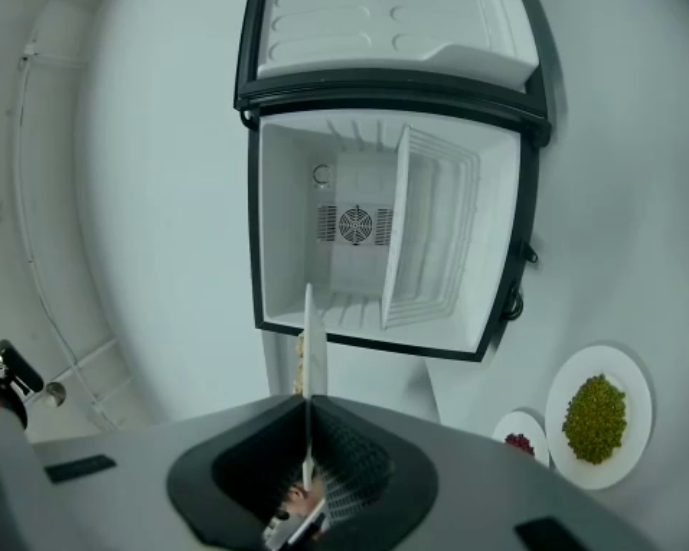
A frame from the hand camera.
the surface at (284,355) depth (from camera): 1159 mm.
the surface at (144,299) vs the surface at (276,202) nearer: The surface at (276,202).
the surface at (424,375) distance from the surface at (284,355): 784 mm.
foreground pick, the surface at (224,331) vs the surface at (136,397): The surface at (224,331).
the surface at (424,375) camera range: 1079 mm.
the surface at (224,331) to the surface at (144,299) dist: 643 mm.
